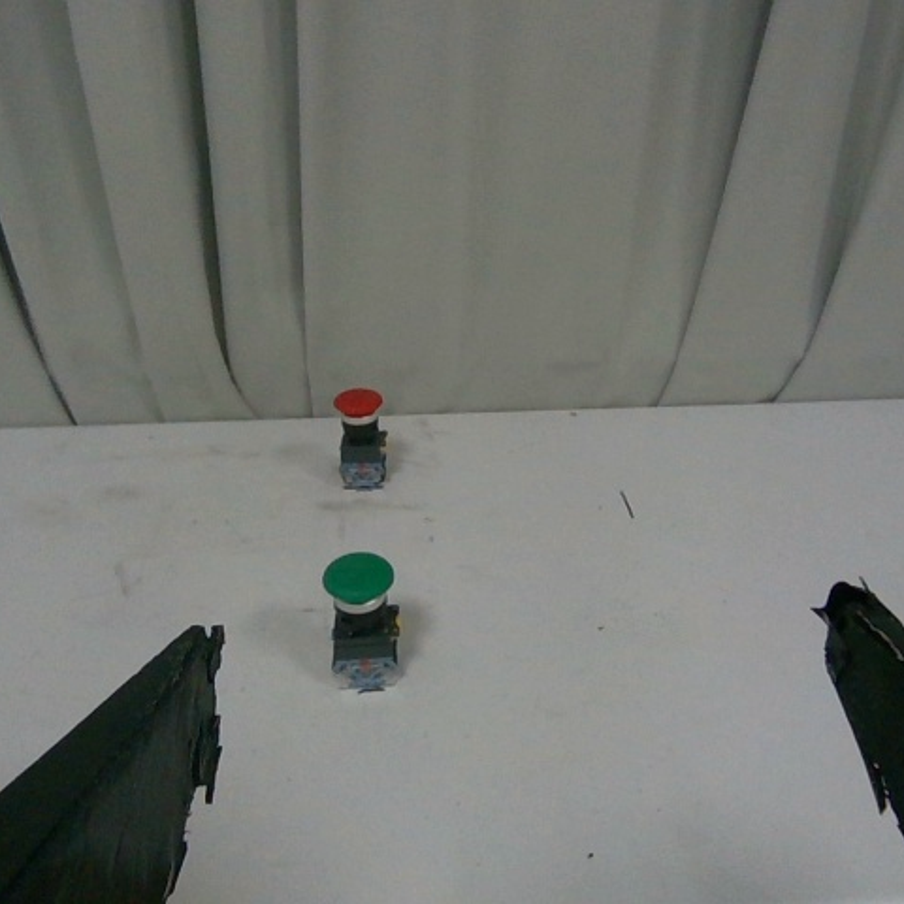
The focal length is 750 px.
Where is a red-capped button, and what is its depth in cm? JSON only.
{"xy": [353, 403], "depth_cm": 58.0}
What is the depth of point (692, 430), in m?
0.688
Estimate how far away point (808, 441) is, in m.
0.665
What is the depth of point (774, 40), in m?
0.532
